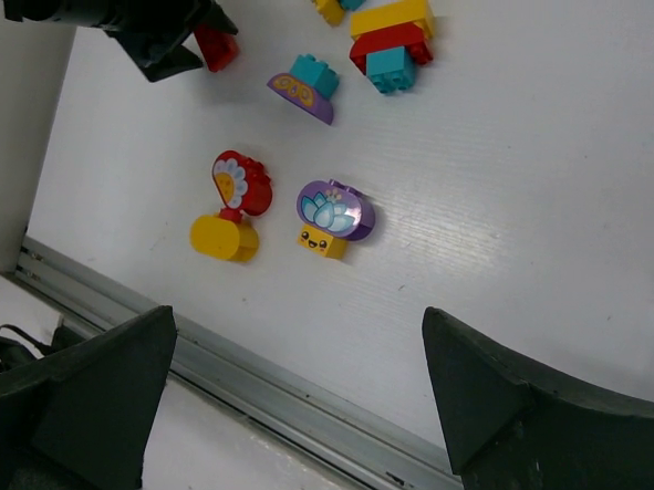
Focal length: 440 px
Increasing the gripper's distance from the yellow brick at (384, 21) requires a lateral move to the left.
The displacement taking the teal brick at (391, 71) to the yellow brick at (384, 21), expressed in the camera's left/right, up/down and forward/back, is 0.2 in left, 1.7 in up and 0.2 in forward.
